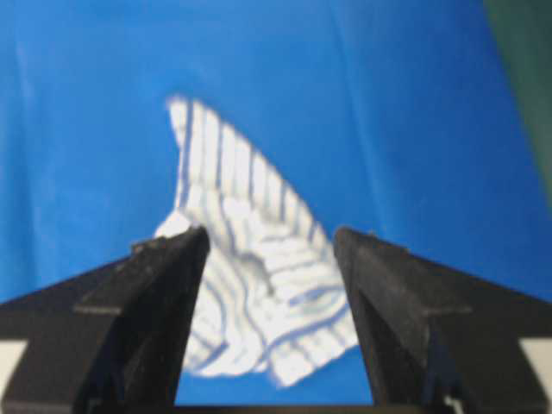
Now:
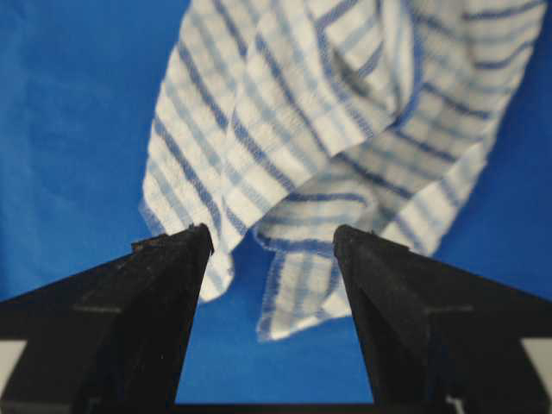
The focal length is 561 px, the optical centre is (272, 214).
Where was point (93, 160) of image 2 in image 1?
[100, 233]
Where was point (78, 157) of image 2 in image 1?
[90, 230]
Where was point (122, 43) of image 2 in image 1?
[123, 160]
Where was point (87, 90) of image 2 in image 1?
[99, 188]
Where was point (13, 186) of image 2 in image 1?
[46, 248]
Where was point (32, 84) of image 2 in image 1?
[63, 184]
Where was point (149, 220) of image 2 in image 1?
hidden
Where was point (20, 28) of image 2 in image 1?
[58, 148]
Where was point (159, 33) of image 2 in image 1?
[148, 154]
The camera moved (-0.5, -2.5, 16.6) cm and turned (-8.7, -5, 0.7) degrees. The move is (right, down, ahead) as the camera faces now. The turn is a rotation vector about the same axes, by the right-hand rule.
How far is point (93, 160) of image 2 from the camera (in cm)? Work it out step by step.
Match in image 1: (100, 233)
Lens distortion: small
Corrected for the turn = (100, 233) rotated by (8.7, 5, -0.7) degrees = (151, 150)
Disparity in x = 151 - 93 = 58 px
Pixels from centre = 151 - 272 = -121 px
Depth = (focal length * move right - pixels from centre * move ahead) / disparity = (561 * (-0.5) - (-121) * 16.6) / 58 = (-280.5 - (-2008.6)) / 58 = 1728.1 / 58 = 29.8 cm
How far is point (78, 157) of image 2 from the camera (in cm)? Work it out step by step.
Match in image 1: (90, 230)
Lens distortion: small
Corrected for the turn = (90, 230) rotated by (8.7, 5, -0.7) degrees = (141, 147)
Disparity in x = 141 - 78 = 63 px
Pixels from centre = 141 - 272 = -131 px
Depth = (focal length * move right - pixels from centre * move ahead) / disparity = (561 * (-0.5) - (-131) * 16.6) / 63 = (-280.5 - (-2174.6)) / 63 = 1894.1 / 63 = 30.1 cm
